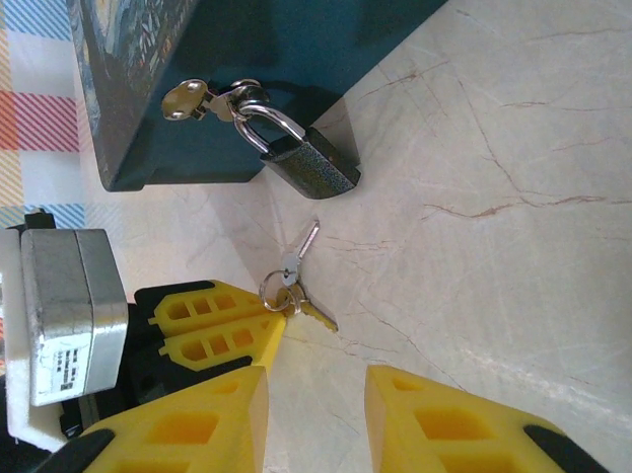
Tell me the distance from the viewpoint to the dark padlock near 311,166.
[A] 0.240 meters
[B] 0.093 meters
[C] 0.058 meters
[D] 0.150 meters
D
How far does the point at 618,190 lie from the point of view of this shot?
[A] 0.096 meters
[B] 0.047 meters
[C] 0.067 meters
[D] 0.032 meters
A
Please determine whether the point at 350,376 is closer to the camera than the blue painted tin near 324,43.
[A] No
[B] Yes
A
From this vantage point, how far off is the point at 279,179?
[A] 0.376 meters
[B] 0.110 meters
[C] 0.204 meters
C
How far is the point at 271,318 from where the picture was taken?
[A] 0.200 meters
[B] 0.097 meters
A
